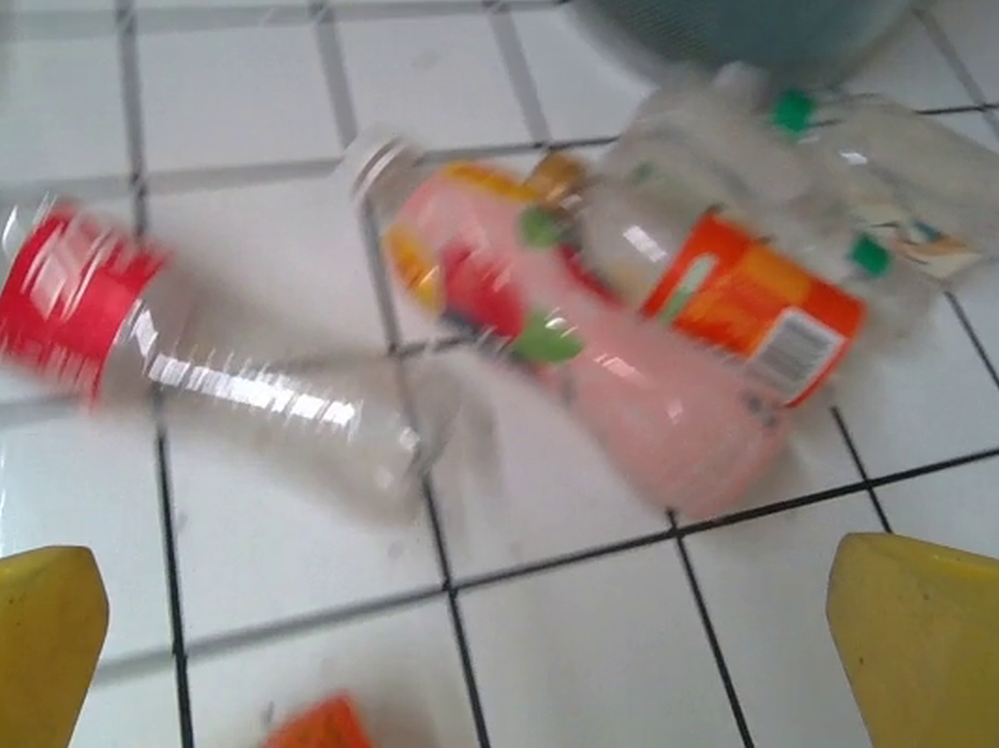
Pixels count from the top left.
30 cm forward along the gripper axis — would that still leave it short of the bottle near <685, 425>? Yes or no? no
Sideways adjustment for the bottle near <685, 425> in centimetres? right: 8.3
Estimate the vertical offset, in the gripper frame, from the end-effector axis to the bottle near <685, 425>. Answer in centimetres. down: 8.4
